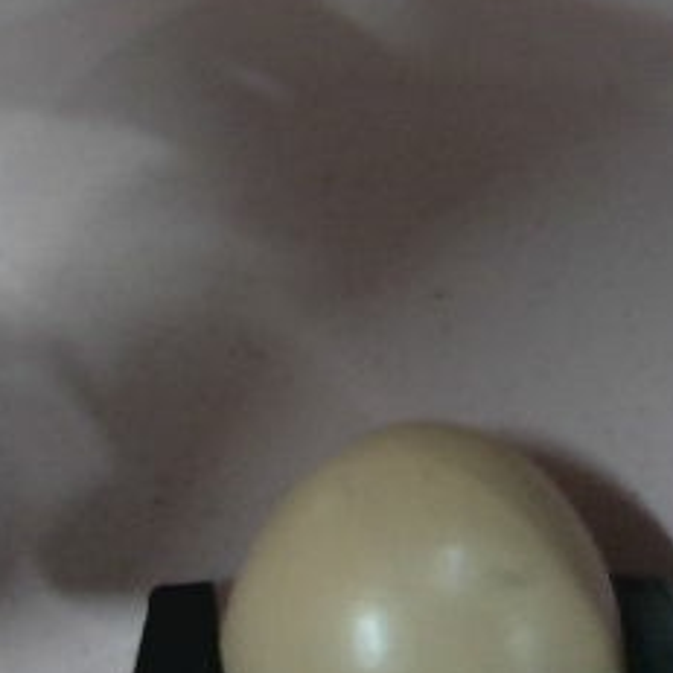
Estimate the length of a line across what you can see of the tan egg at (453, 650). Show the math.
Actual span: about 3.9 cm
Edge pixels: (224, 663), (619, 641)
Span in the image = sqrt((619 - 224)^2 + (663 - 641)^2) = 396 px
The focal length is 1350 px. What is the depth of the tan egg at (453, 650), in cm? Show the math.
Distance = focal length * actual span / span in the image = 1350 * 3.9 / 396 = 13.3 cm
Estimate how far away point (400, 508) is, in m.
0.13
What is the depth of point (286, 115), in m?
0.14
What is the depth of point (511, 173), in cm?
14.4
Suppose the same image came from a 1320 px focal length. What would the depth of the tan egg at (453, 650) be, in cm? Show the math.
Distance = focal length * actual span / span in the image = 1320 * 3.9 / 396 = 13.0 cm
